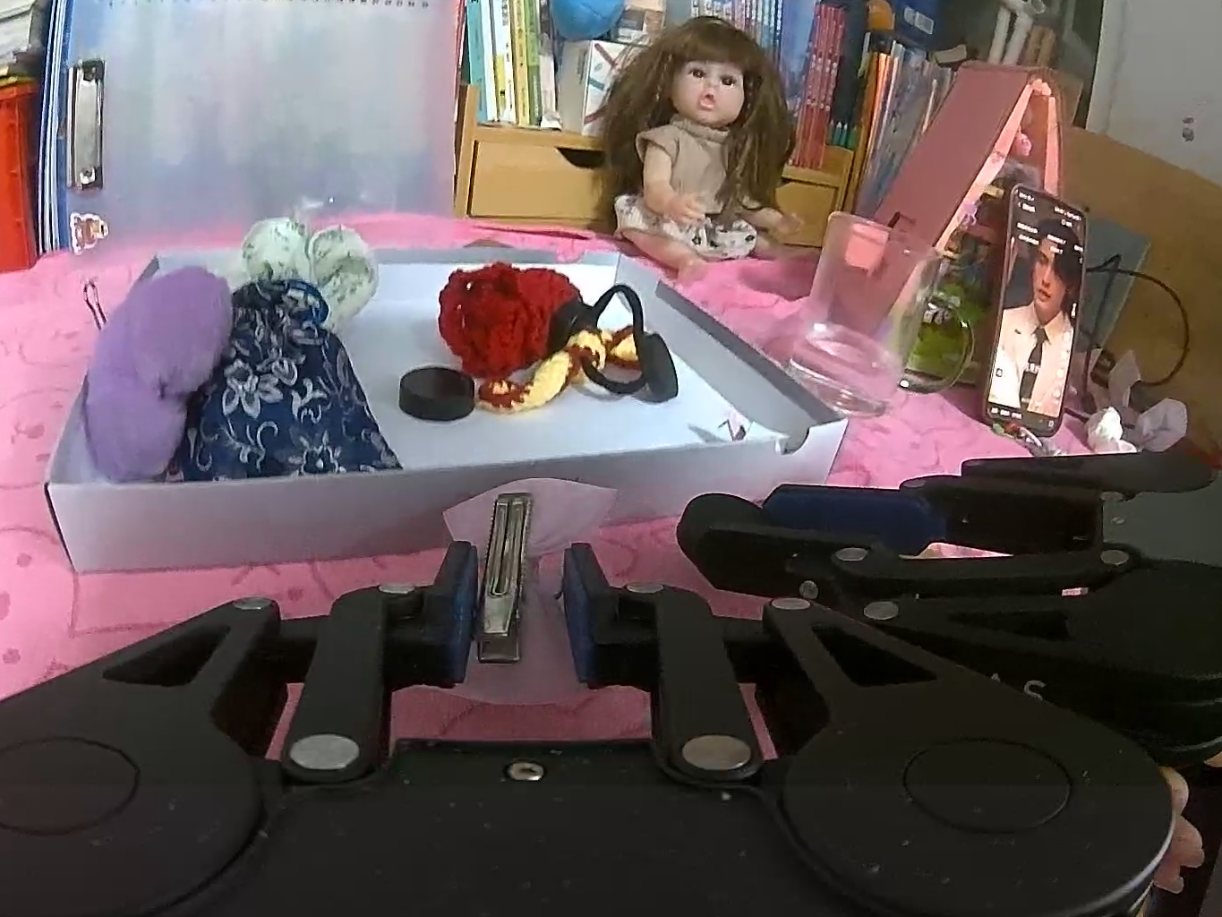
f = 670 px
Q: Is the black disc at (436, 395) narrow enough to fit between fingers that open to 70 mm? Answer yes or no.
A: Yes.
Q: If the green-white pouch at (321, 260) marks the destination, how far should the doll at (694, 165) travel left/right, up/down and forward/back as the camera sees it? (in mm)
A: left 251 / down 139 / back 241
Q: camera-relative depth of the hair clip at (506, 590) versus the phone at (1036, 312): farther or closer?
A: closer
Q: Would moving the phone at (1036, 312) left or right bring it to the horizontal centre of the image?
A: left
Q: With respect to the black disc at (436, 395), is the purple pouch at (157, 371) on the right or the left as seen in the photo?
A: left
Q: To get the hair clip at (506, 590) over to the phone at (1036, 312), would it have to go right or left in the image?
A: right
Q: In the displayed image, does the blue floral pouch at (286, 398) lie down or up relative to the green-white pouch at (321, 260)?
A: down
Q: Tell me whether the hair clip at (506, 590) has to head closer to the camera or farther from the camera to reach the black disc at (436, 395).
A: farther
